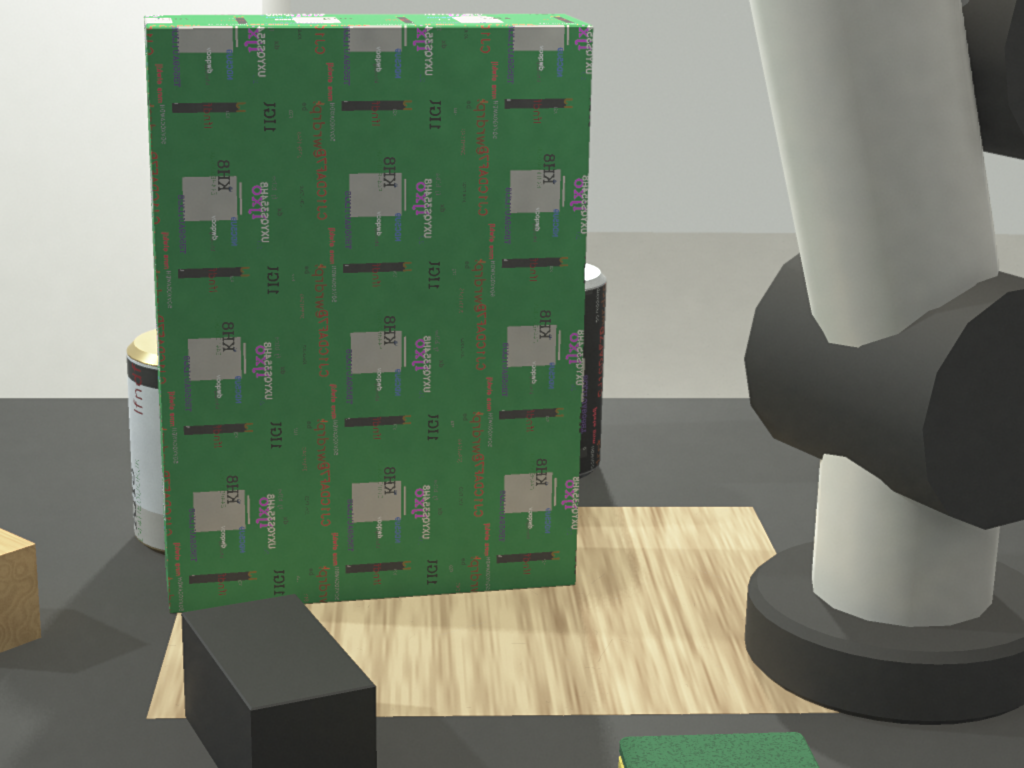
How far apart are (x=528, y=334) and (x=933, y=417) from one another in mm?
220

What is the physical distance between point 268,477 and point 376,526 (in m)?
0.060

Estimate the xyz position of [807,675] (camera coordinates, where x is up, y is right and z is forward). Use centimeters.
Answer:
(-12.9, 13.1, 79.6)

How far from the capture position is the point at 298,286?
0.846 metres

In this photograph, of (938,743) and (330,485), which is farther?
(330,485)

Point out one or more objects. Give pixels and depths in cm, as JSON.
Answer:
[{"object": "box", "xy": [368, 301], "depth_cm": 85.5}]

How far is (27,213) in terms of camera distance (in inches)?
92.10

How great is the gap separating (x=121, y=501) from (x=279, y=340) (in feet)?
0.739

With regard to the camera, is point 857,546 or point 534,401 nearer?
point 857,546

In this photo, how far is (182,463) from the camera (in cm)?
85.9

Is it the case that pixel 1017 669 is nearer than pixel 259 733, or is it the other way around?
pixel 259 733

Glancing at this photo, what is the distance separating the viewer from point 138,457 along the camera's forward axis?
3.089ft

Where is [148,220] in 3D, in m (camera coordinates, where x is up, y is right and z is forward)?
(0.213, -0.474, 2.352)

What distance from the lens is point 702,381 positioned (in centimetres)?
400.0

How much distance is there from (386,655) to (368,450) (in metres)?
0.102

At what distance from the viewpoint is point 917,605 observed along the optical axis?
2.611 ft

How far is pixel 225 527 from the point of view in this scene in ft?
2.864

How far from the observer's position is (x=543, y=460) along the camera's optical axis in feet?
2.948
